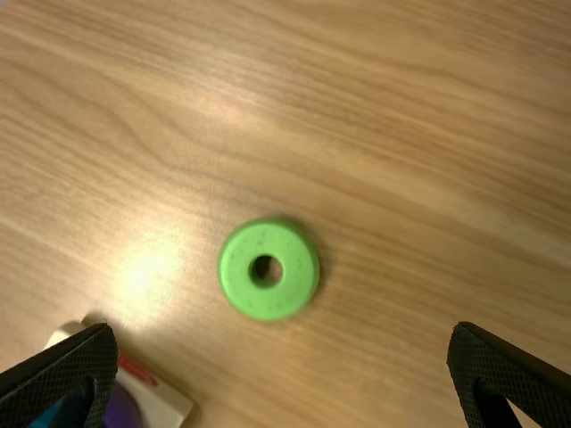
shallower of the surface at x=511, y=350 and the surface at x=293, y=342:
The surface at x=511, y=350
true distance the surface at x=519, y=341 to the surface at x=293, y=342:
118 mm
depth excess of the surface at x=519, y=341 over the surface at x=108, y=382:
87 mm
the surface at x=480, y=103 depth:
183 mm
